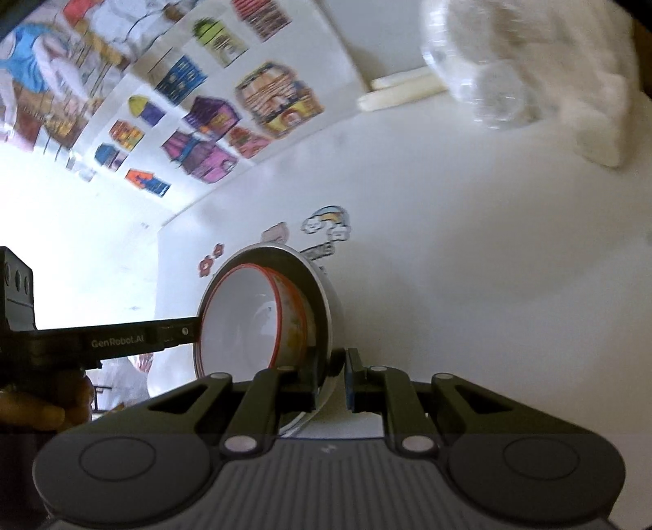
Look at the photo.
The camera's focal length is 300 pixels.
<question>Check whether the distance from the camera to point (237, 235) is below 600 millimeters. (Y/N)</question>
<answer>Y.</answer>
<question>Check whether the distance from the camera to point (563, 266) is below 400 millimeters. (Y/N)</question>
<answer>Y.</answer>
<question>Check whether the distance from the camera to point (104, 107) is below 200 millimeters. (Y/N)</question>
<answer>N.</answer>
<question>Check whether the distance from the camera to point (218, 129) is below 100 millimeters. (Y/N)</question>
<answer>N.</answer>
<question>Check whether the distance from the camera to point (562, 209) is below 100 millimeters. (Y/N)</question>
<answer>N.</answer>
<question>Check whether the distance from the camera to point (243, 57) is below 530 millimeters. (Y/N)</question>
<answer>Y.</answer>
